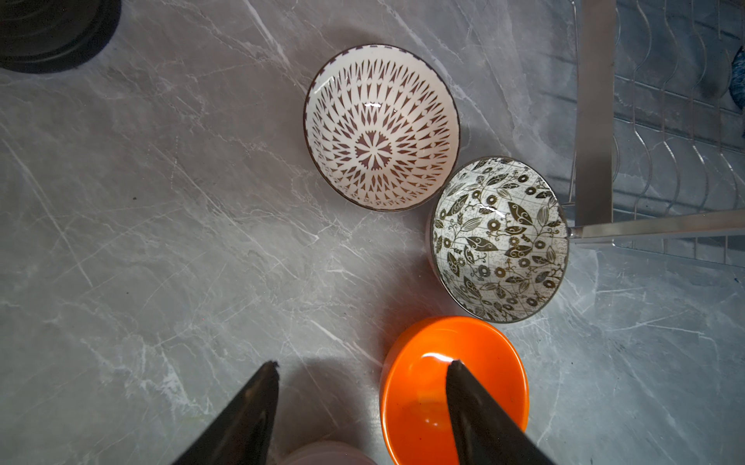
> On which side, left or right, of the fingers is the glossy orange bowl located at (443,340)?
Right
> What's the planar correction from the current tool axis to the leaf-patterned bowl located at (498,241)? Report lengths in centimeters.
Right 12.4 centimeters and down 3.1 centimeters
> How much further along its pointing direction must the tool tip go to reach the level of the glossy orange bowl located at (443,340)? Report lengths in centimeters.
8.3 centimeters
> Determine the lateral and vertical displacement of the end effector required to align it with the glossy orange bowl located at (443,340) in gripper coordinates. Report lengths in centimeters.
Right 6.2 centimeters and down 7.7 centimeters
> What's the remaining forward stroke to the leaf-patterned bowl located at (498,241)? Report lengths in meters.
0.149 meters
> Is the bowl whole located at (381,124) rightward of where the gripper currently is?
Yes
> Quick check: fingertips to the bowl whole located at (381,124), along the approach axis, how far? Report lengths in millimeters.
179 millimeters
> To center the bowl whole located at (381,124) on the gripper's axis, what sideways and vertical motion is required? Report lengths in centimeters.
Right 1.5 centimeters and up 6.1 centimeters
